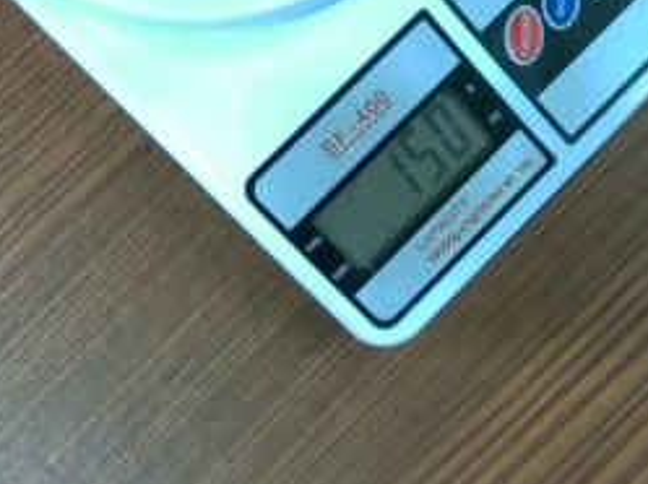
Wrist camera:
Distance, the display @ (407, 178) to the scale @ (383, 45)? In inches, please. About 1.4 in.
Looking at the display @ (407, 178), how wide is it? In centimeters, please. About 2.1 cm across.
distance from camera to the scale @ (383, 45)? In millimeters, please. 221 mm.
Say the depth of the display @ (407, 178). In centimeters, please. About 22.6 cm from the camera.
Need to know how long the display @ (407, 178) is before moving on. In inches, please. 2.0 in, roughly.
